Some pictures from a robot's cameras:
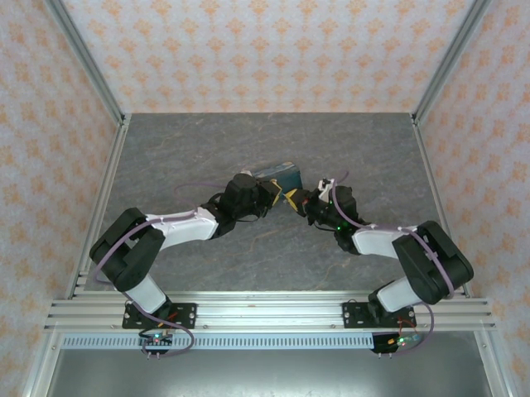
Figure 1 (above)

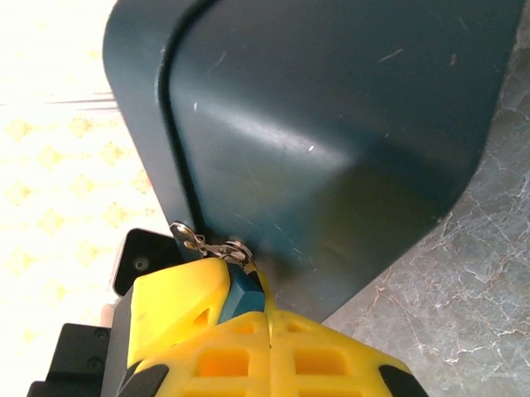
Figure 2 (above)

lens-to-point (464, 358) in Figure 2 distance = 0.184 meters
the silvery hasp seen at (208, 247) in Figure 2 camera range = 0.126 meters
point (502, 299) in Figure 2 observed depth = 0.156 meters
